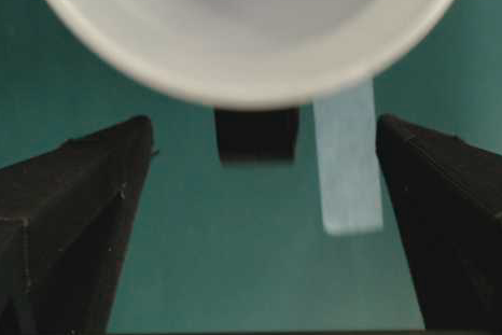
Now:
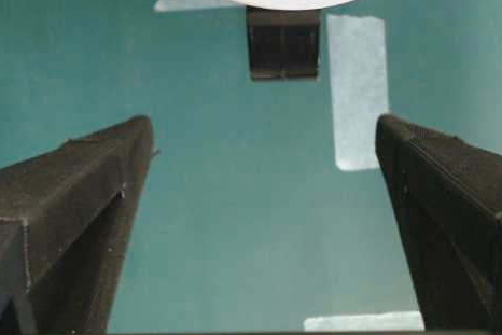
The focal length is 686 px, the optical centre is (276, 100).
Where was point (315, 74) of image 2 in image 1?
[291, 162]
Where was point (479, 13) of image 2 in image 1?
[474, 65]
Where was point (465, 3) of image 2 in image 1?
[459, 55]
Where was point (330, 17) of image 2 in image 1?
hidden
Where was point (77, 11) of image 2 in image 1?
[44, 70]
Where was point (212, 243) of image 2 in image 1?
[195, 313]
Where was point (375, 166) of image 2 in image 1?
[366, 229]
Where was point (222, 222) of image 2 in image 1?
[205, 290]
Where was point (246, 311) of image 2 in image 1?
out of view
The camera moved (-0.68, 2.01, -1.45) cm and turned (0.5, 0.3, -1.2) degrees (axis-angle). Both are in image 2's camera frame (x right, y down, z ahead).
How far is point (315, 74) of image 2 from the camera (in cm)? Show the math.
Match in image 1: (291, 162)
Lens distortion: small
Corrected for the turn = (291, 162) rotated by (-0.5, -0.3, 1.2) degrees = (286, 168)
Parallax in y = 168 - 74 = 94 px
Pixels from centre = 168 - 100 = 68 px
Depth = (focal length * move down - pixels from centre * move ahead) / parallax = (686 * 2.01 - 68 * (-1.45)) / 94 = (1378.86 - (-98.6)) / 94 = 1477.46 / 94 = 15.7 cm
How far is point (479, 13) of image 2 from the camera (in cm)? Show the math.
Match in image 1: (474, 65)
Lens distortion: small
Corrected for the turn = (474, 65) rotated by (-0.5, -0.3, 1.2) degrees = (471, 75)
Parallax in y = 75 - 13 = 62 px
Pixels from centre = 75 - 100 = -25 px
Depth = (focal length * move down - pixels from centre * move ahead) / parallax = (686 * 2.01 - (-25) * (-1.45)) / 62 = (1378.86 - 36.25) / 62 = 1342.61 / 62 = 21.7 cm
